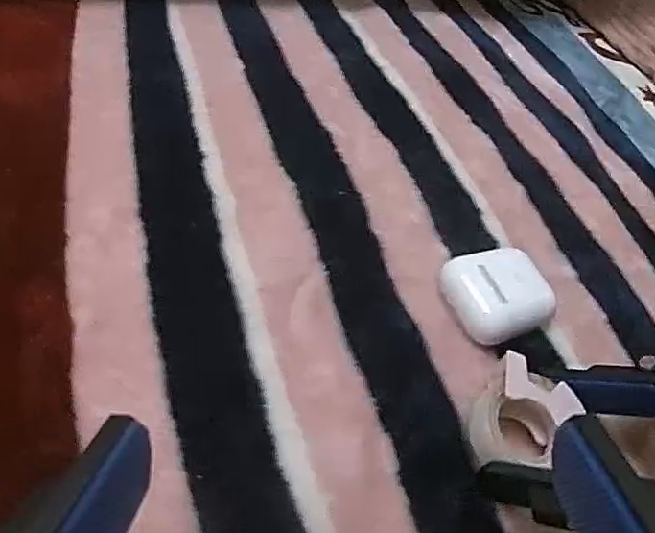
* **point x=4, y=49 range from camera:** 29.5 cm
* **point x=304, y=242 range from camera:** 25.3 cm
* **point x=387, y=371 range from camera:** 22.0 cm
